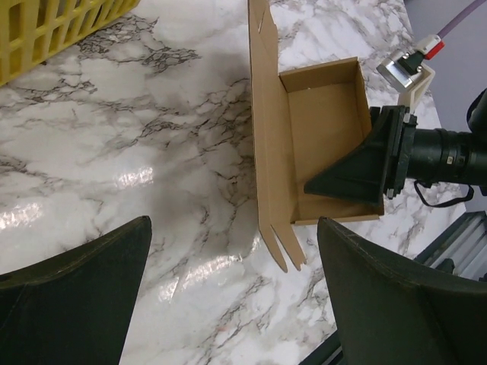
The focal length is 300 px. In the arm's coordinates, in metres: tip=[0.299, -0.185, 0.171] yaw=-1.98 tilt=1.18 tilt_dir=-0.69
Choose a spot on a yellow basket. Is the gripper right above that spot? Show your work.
Yellow basket: at (38, 28)
Going straight down, the gripper lands at: (148, 237)
Offset right in the image: about -0.098 m
Offset up in the image: about 0.126 m
Image right, in the arm's axes = (cos(yaw), sin(yaw)) = (cos(-1.98), sin(-1.98)) = (-0.398, -0.917)
Image up, in the arm's axes = (-sin(yaw), cos(yaw)) = (0.917, -0.398)
Move = offset right * image right + offset up * image up = -0.098 * (-0.398, -0.917) + 0.126 * (0.917, -0.398) = (0.155, 0.040) m
Goal = tip + move = (0.299, -0.185) + (0.155, 0.040) = (0.454, -0.145) m
Distance to move = sqrt(0.155^2 + 0.040^2) = 0.160 m
Lined up (within 0.02 m)? 0.160 >= 0.02, so no
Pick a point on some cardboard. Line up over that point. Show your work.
Cardboard: at (310, 110)
Going straight down, the gripper lands at: (148, 237)
Offset right in the image: about 0.175 m
Offset up in the image: about 0.157 m
Image right, in the arm's axes = (cos(yaw), sin(yaw)) = (cos(-1.98), sin(-1.98)) = (-0.398, -0.917)
Image up, in the arm's axes = (-sin(yaw), cos(yaw)) = (0.917, -0.398)
Move = offset right * image right + offset up * image up = 0.175 * (-0.398, -0.917) + 0.157 * (0.917, -0.398) = (0.074, -0.223) m
Goal = tip + move = (0.299, -0.185) + (0.074, -0.223) = (0.373, -0.408) m
Distance to move = sqrt(0.074^2 + (-0.223)^2) = 0.235 m
Lined up before the move (within 0.02 m)? 0.235 >= 0.02, so no
